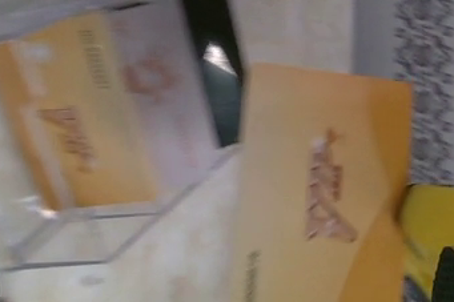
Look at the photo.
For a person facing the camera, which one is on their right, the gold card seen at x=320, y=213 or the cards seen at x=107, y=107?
the cards
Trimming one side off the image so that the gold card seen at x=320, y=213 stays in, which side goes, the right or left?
left
